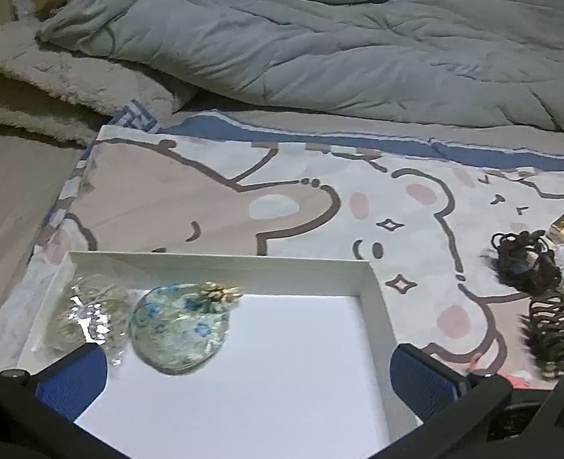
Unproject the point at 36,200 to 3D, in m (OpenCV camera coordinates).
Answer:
(-0.340, -0.043, 0.529)

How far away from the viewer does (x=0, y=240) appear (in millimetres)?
464

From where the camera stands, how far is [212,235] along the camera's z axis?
50.9cm

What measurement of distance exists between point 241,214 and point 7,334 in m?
0.310

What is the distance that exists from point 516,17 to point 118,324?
1208mm

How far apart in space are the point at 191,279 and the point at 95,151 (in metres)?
0.268

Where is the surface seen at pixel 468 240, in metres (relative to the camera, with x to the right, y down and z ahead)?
(0.247, 0.013, 0.534)

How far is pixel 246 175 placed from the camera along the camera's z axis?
0.592 metres

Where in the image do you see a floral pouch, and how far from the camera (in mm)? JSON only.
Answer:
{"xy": [180, 331], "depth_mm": 361}

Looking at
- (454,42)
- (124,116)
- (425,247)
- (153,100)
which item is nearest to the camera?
(425,247)

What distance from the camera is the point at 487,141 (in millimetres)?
777

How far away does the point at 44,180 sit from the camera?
0.564m

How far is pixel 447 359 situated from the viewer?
15.40 inches

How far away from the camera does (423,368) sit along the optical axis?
116mm

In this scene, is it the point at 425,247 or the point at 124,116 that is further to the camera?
the point at 124,116

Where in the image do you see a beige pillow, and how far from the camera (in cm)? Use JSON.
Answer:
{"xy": [37, 96], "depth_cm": 61.6}

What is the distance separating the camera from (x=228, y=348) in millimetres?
384

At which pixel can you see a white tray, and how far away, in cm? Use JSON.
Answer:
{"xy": [226, 265], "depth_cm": 41.9}

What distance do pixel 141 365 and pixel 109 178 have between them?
0.895 ft

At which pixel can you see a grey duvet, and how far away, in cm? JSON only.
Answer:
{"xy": [364, 38], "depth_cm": 84.0}
